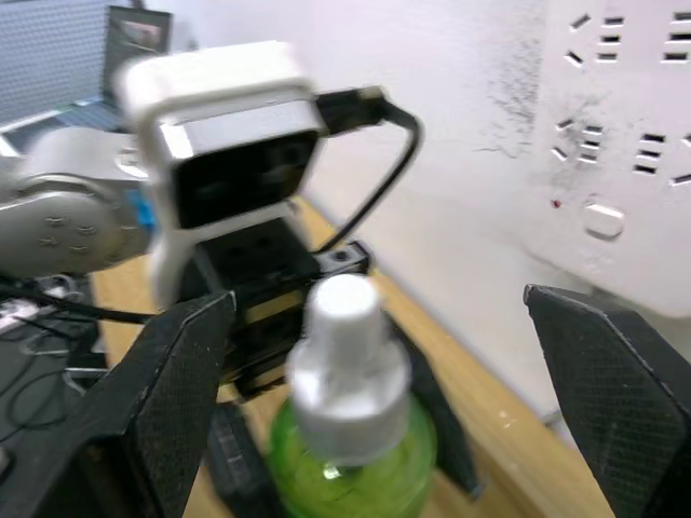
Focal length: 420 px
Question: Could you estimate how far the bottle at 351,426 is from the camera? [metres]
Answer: Roughly 0.102 metres.

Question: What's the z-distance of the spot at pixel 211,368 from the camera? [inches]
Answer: It's roughly 3.5 inches from the lens.

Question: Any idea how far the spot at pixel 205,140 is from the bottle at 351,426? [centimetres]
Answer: My estimate is 7.7 centimetres.

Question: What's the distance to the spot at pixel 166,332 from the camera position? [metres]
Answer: 0.075 metres from the camera.

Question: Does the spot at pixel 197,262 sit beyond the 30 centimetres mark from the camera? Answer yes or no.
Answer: No.

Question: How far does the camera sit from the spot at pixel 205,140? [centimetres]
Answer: 10.0 centimetres.

